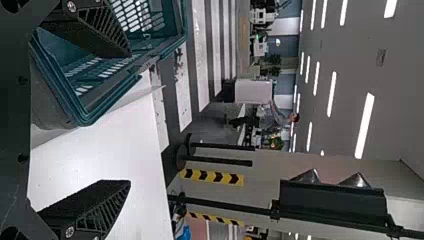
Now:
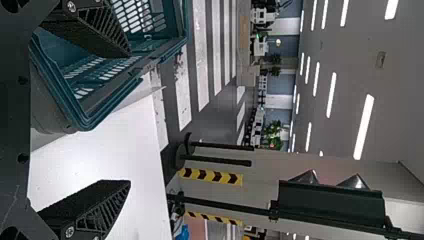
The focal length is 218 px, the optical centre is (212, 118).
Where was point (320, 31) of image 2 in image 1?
[320, 31]
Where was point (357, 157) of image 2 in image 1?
[358, 156]
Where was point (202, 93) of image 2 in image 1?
[202, 94]
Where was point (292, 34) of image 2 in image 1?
[292, 34]
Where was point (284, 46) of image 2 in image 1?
[284, 46]
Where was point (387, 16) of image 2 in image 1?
[386, 15]
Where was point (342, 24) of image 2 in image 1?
[342, 23]
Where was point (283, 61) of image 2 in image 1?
[283, 61]
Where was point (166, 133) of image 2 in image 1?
[167, 134]
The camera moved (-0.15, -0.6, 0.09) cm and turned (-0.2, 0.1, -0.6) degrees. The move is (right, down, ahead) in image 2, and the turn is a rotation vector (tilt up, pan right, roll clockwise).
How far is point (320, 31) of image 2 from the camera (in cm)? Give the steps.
Match in image 1: (320, 31)
Lens distortion: small
With the camera's turn undone = (320, 31) rotated by (0.2, -0.1, 0.6) degrees = (321, 31)
Parallax in x = 321 − 320 = 1 px, too small to triangulate
Depth ≈ 781.5 cm
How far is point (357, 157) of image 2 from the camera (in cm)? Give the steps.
Match in image 1: (358, 156)
Lens distortion: small
With the camera's turn undone = (358, 156) rotated by (0.2, -0.1, 0.6) degrees = (357, 157)
Parallax in x = 357 − 357 = 0 px, too small to triangulate
Depth ≈ 391.4 cm
